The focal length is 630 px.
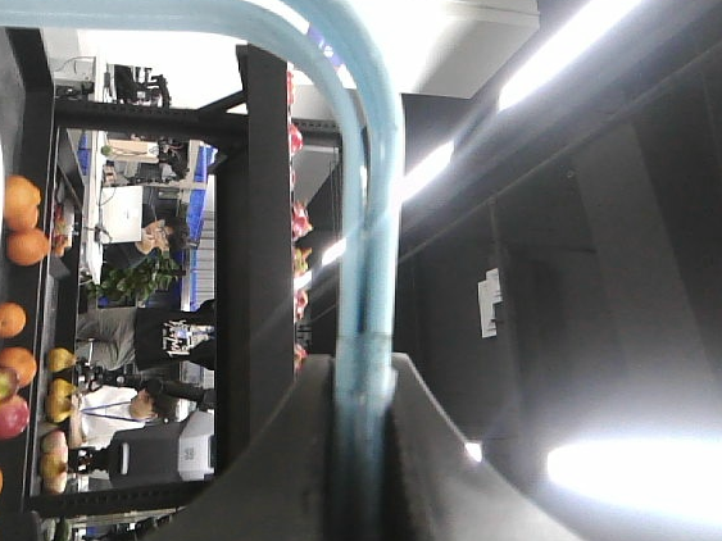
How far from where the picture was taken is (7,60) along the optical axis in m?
1.49

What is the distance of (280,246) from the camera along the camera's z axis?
1.51 meters

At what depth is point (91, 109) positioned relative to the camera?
73.57 inches

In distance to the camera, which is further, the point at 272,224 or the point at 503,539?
the point at 272,224

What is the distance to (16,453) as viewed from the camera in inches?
58.37

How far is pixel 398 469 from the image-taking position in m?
0.09

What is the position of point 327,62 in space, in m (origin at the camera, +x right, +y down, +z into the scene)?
(-0.006, -0.037, 0.112)

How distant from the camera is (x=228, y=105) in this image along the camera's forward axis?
1.92 m

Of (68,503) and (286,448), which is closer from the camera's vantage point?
(286,448)

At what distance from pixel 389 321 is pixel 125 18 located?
0.09 m

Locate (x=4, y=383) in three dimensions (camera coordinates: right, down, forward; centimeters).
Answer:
(-76.2, 24.2, 138.0)

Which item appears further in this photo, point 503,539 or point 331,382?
point 331,382

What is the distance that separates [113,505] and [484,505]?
5.751 ft

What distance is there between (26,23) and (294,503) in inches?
4.84

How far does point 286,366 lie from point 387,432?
4.506ft

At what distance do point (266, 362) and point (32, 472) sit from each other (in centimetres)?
74.1

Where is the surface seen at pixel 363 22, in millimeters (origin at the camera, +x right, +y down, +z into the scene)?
(0, -41, 103)

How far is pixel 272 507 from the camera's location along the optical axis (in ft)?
0.23

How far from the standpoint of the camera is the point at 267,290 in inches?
58.57

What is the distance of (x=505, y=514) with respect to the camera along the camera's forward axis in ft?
0.24

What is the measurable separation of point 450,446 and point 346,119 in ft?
0.17

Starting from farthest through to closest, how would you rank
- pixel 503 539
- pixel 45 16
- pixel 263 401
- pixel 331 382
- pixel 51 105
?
pixel 51 105 → pixel 263 401 → pixel 45 16 → pixel 331 382 → pixel 503 539

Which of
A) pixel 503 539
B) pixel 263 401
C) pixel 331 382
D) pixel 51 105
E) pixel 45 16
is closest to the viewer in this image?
pixel 503 539
